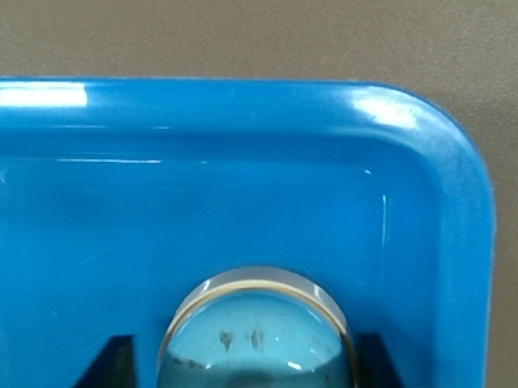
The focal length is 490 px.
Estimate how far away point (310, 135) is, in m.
0.13
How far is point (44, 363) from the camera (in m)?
0.17
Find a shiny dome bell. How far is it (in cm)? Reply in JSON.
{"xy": [255, 362], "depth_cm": 12.9}
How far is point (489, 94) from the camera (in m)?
0.16
